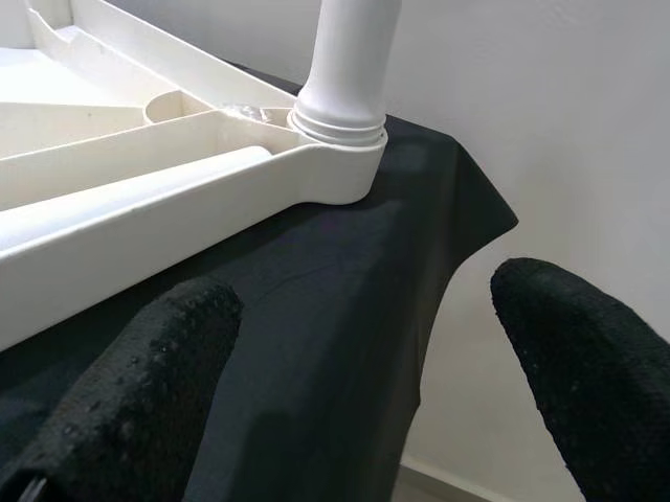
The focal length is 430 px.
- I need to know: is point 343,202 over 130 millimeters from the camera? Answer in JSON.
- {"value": true}
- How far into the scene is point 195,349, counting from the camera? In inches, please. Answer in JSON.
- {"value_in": 3.0}
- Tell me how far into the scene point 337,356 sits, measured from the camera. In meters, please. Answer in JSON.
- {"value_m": 0.161}
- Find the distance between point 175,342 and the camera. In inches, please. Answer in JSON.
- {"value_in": 2.7}
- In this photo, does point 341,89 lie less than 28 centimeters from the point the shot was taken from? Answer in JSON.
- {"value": true}
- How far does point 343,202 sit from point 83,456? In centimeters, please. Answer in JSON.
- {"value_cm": 19.8}
